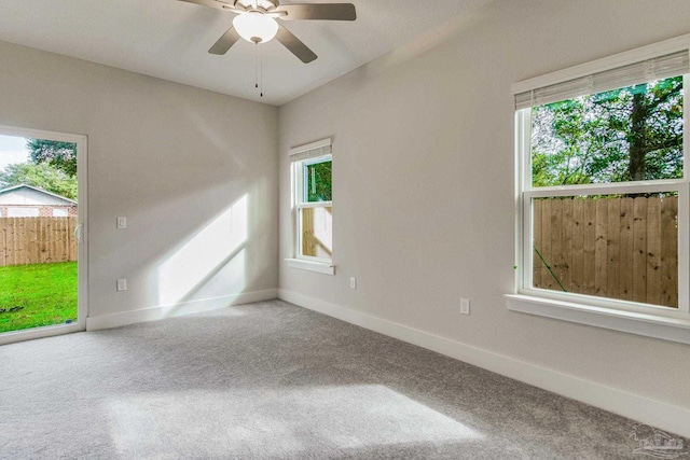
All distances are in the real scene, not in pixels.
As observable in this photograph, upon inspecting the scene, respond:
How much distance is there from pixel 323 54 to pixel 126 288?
3.16m

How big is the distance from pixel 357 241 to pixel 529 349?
1.88 m

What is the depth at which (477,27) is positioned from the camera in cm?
265

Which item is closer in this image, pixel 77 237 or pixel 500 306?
pixel 500 306

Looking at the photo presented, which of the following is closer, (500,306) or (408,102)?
(500,306)

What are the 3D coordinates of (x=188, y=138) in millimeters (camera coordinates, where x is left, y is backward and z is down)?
(1858, -4133, -1085)

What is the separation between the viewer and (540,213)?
2.41 m

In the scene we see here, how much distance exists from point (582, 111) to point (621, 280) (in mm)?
1084

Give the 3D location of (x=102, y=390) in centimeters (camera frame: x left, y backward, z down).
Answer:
(159, -229, 105)

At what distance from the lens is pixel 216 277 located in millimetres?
4387

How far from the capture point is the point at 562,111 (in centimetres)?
232

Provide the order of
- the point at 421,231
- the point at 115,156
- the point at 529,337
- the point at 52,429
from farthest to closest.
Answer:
the point at 115,156 → the point at 421,231 → the point at 529,337 → the point at 52,429

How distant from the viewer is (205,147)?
4270 millimetres

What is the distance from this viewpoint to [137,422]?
1918 mm

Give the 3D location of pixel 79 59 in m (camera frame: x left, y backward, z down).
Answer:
(2.60, -3.42, -1.67)

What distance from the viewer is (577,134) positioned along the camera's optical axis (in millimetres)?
2271

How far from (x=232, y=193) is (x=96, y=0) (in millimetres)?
2355

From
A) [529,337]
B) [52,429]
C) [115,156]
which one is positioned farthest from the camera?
[115,156]

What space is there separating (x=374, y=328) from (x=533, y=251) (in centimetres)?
168

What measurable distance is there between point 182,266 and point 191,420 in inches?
98.5

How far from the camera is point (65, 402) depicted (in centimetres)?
215

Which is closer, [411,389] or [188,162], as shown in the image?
[411,389]

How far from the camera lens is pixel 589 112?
7.25ft
